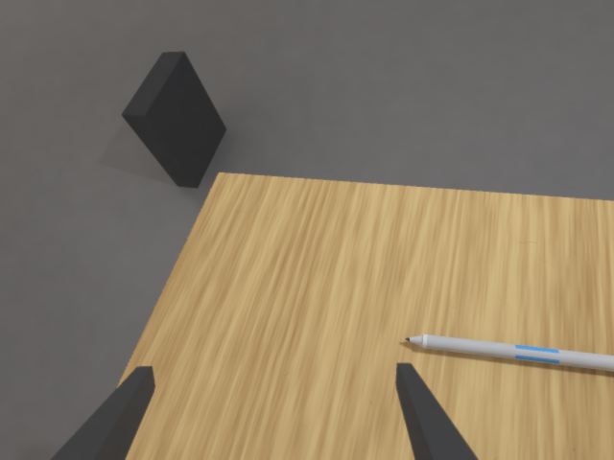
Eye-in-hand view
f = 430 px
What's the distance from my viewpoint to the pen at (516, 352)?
about 21.8 cm
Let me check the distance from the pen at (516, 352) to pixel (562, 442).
about 4.2 cm
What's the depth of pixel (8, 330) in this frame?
about 155.0 cm
